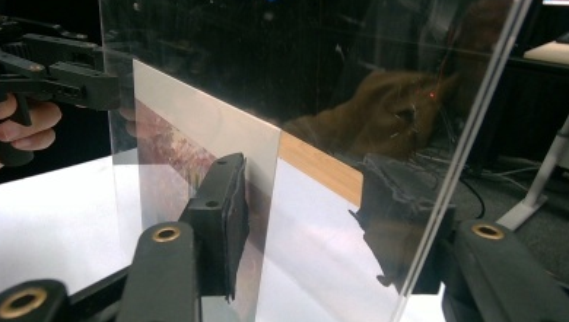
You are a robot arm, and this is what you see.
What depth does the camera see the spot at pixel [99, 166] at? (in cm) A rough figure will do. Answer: 53
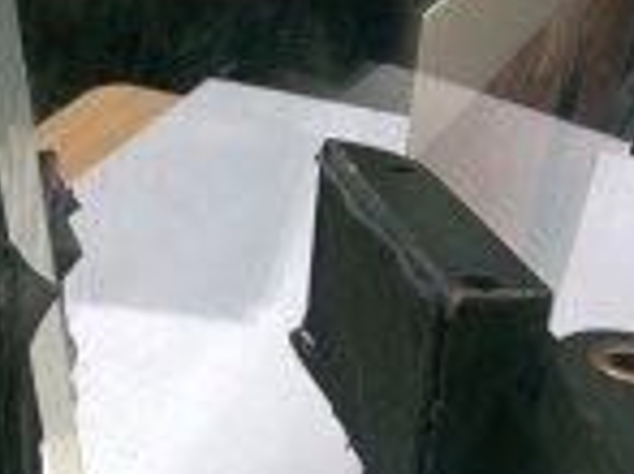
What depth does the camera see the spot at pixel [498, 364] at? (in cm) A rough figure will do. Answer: 9
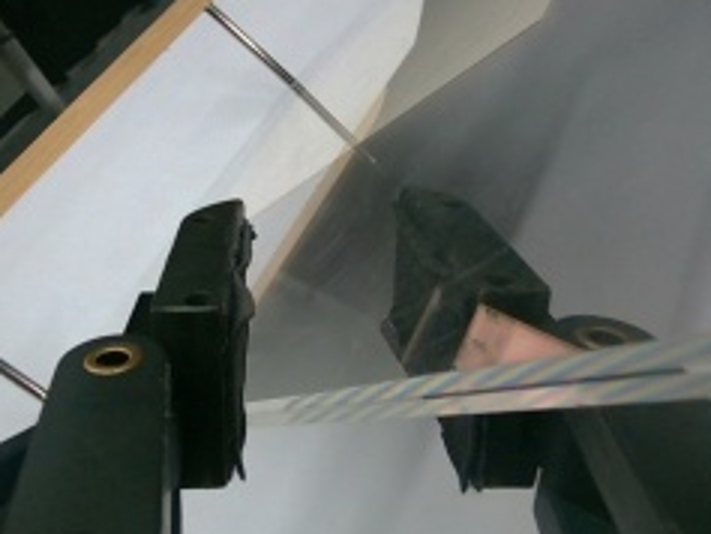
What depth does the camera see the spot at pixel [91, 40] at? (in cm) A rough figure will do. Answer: 242
